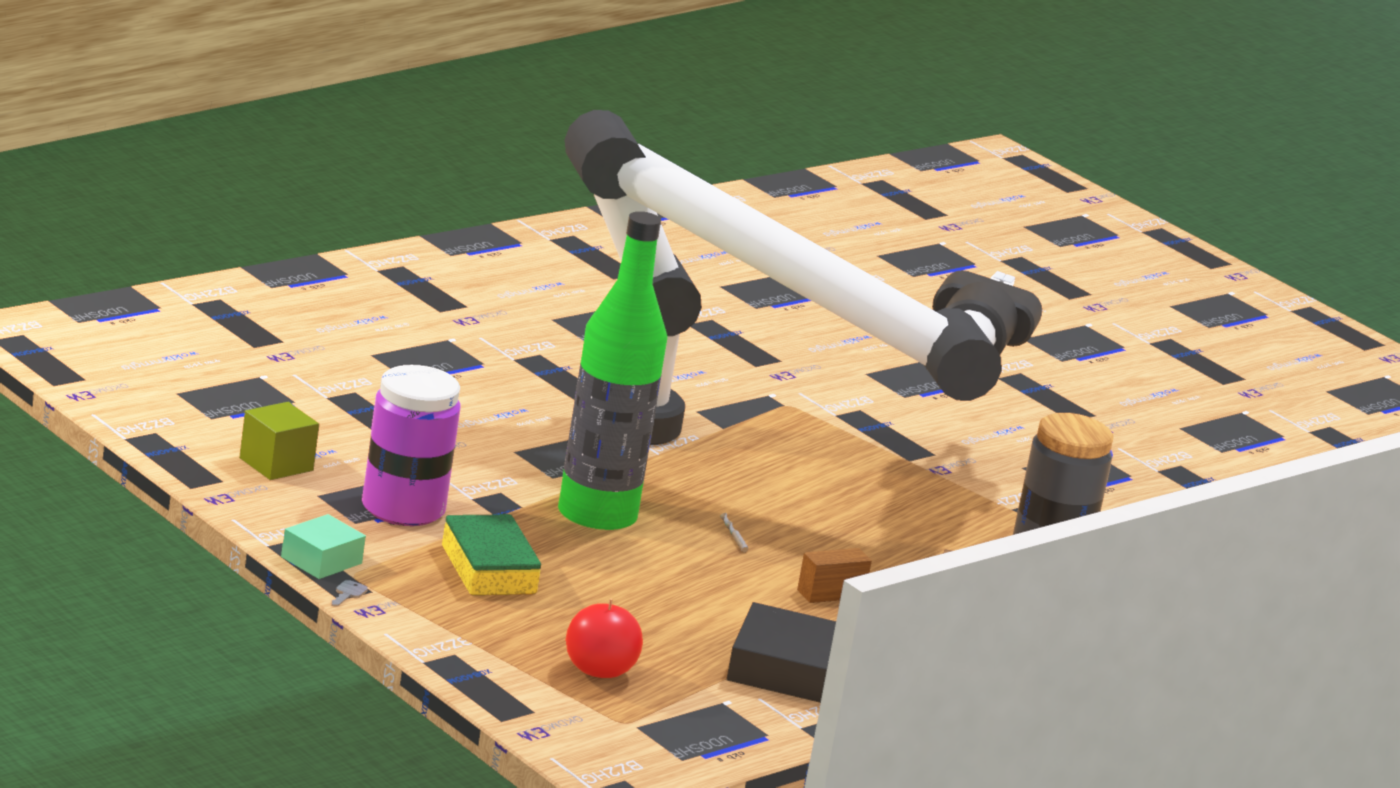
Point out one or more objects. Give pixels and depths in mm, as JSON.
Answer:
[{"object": "jar", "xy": [1064, 471], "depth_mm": 3745}, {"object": "cube", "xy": [279, 440], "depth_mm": 3732}]

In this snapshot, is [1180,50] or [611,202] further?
[1180,50]

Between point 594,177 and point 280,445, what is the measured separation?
15.35 inches

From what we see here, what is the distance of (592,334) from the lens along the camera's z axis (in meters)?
3.696

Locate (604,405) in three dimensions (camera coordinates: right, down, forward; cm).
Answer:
(-8.8, 1.1, 370.8)

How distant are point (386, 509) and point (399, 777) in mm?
1045

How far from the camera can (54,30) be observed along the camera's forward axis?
6188mm

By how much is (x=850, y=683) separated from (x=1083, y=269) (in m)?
1.598

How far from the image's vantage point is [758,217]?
3.787 meters

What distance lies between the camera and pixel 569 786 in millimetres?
3321

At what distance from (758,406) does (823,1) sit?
137.41 inches

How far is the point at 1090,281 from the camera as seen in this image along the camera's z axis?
14.805ft

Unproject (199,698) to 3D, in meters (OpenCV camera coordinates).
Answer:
(-0.593, 0.361, 4.774)

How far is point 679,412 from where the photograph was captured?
3.947 meters

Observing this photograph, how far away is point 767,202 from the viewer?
180.27 inches

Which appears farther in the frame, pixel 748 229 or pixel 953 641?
pixel 748 229

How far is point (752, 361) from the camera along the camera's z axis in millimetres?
4166
